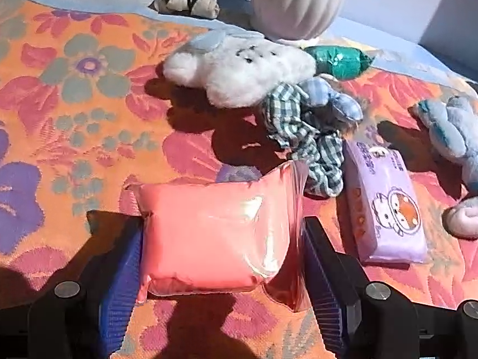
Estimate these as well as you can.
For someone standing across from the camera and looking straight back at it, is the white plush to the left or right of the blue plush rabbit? right
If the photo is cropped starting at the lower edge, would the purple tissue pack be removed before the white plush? yes
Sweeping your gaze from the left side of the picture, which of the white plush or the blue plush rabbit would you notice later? the blue plush rabbit
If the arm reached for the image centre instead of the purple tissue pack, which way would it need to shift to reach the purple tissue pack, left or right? right
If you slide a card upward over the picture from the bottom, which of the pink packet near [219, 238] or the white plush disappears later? the white plush
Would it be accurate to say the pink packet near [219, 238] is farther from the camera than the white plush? no
